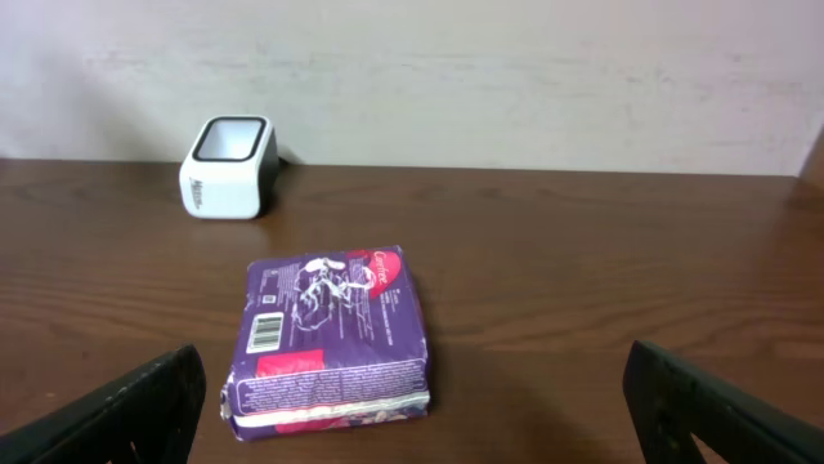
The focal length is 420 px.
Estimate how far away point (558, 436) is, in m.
0.254
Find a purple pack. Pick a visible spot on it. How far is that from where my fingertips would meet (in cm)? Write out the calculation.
Where the fingertips would meet: pixel (407, 383), depth ≈ 9.5 cm
Purple pack: pixel (330, 361), depth ≈ 22.5 cm
Forward = object depth − fingertip depth = 22.5 − 9.5 = 13.0 cm
Right of the fingertips ≈ -4.2 cm
Down from the fingertips ≈ 3.6 cm
Total distance = √(forward² + right² + down²) = √(13.0² + (-4.2)² + 3.6²) = 14.1 cm
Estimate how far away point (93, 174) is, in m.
0.577
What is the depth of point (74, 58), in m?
0.536
